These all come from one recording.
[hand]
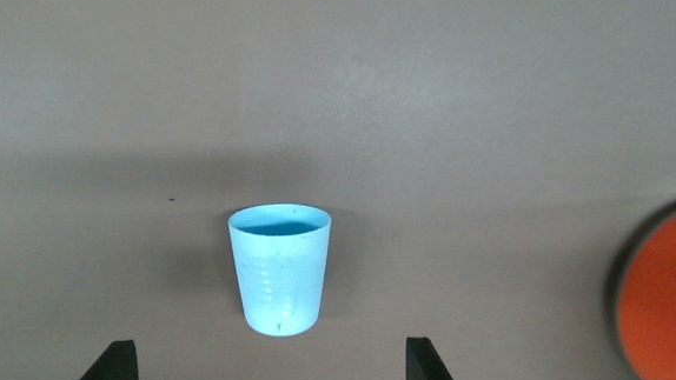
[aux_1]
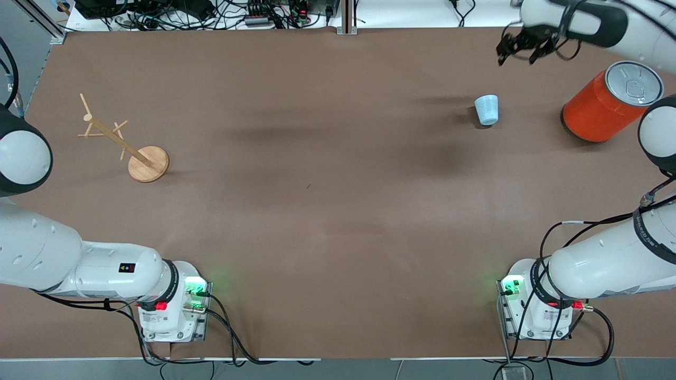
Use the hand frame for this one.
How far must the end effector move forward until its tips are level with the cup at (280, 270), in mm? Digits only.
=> 135
